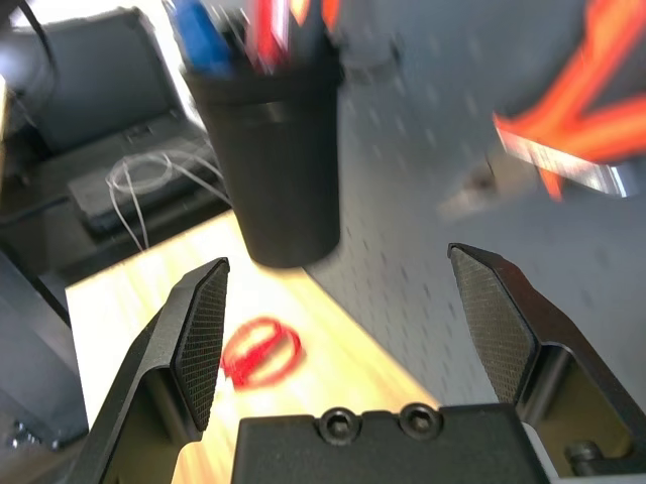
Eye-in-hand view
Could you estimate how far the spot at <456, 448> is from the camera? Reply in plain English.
Looks like 5.8 centimetres.
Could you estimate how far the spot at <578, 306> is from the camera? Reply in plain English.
Looks like 20.2 centimetres.
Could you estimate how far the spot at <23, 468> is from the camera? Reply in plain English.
Looks like 101.9 centimetres.
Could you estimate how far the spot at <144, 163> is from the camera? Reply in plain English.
Looks like 96.3 centimetres.
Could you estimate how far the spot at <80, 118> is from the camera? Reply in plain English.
Looks like 140.6 centimetres.
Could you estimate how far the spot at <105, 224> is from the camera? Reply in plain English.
Looks like 85.2 centimetres.
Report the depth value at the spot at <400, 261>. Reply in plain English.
Around 31.8 centimetres.
